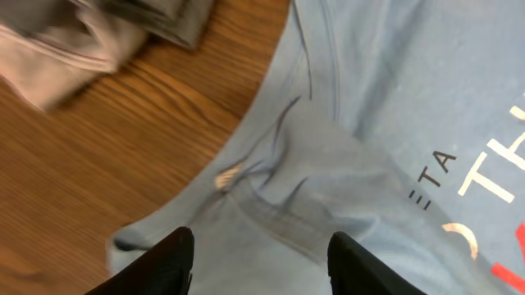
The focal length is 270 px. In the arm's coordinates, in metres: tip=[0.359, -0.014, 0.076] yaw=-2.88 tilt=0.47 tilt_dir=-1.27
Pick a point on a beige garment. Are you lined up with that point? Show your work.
Beige garment: at (52, 62)
Spot straight below the gripper: (264, 202)
Error right in the picture ≈ -0.128 m
Error up in the picture ≈ 0.085 m
Picture right, in the arm's axes = (cos(yaw), sin(yaw)) = (cos(-2.88), sin(-2.88)) = (-0.966, -0.259)
Picture up, in the arm's axes = (-sin(yaw), cos(yaw)) = (0.259, -0.966)
Move = error right · picture right + error up · picture up = -0.128 · (-0.966, -0.259) + 0.085 · (0.259, -0.966) = (0.146, -0.049) m
New position = tip + move = (0.359, -0.014) + (0.146, -0.049) = (0.505, -0.063) m
Length of the move = √(0.146² + (-0.049)²) = 0.154 m
Lined up (within 0.02 m)? 0.154 ≥ 0.02, so no
